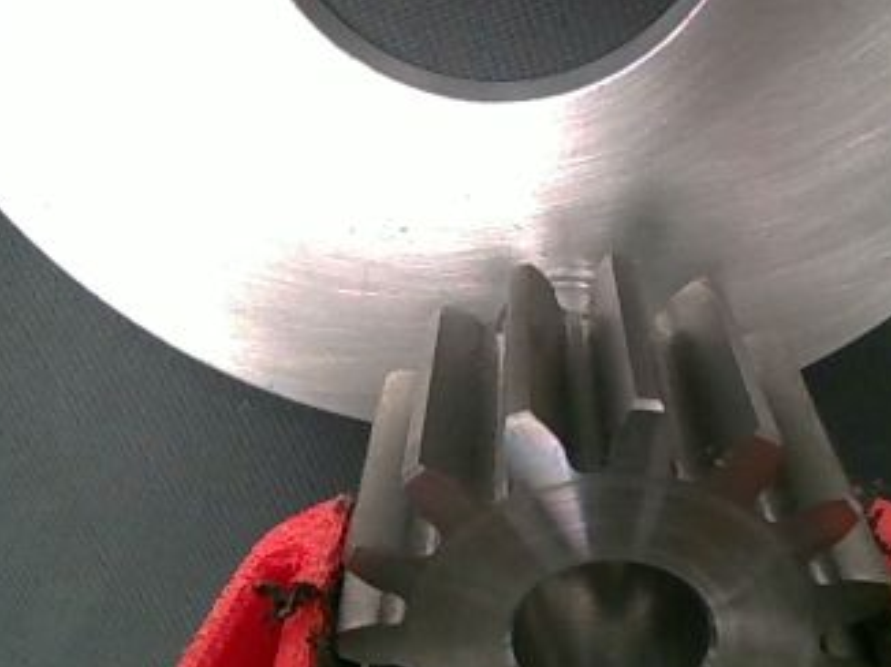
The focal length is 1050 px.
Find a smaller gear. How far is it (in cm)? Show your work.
Position in the image: (616, 561)
Opposite edges: (361, 494), (883, 604)
Size in the image = √((883 − 361)² + (604 − 494)²) = 533 px
Actual size ≈ 4.0 cm
Depth = focal length × actual size / size in the image = 1050 × 4.0 / 533 = 7.9 cm
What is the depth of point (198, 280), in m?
0.120
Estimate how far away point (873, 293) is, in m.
0.119
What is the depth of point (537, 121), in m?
0.112
